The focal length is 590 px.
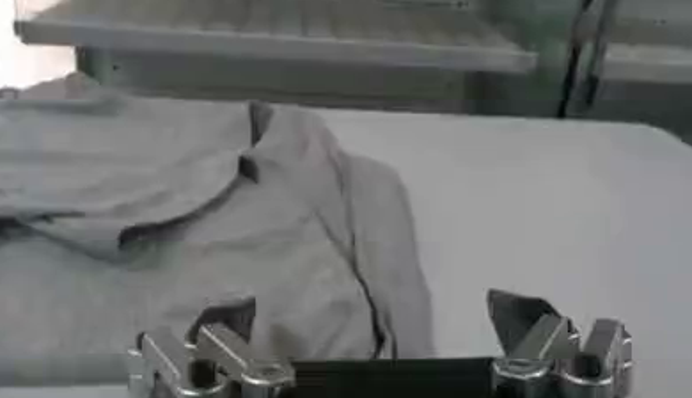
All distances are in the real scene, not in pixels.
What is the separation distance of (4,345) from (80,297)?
37 millimetres

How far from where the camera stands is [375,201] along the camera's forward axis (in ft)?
1.211

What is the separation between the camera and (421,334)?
0.853ft

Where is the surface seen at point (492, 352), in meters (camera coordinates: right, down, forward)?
(0.064, 0.066, 0.254)

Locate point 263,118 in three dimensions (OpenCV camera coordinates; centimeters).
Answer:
(-6.5, -6.4, 46.8)

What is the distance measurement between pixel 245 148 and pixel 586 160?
0.264 m

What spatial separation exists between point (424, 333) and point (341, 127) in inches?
10.09

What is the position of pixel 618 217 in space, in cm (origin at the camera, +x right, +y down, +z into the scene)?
(17.7, 1.2, 37.6)

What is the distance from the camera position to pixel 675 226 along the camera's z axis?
1.218 feet

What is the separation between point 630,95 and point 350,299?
143.7 centimetres

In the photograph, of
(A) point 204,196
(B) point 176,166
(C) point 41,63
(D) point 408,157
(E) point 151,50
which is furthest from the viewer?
(C) point 41,63

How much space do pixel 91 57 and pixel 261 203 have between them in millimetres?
1179

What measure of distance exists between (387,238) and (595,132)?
28.8cm

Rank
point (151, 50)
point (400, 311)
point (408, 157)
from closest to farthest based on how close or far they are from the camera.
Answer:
point (400, 311) < point (408, 157) < point (151, 50)

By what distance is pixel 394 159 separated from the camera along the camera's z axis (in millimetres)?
431

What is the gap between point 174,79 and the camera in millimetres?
1392

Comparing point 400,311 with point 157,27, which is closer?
point 400,311

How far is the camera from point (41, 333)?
0.803 ft

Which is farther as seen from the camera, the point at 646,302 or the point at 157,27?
the point at 157,27

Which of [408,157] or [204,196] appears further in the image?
[408,157]

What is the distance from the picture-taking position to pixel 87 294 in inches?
10.60

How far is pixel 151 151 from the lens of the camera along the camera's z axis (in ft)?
1.349

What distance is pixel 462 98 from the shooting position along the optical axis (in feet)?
4.736
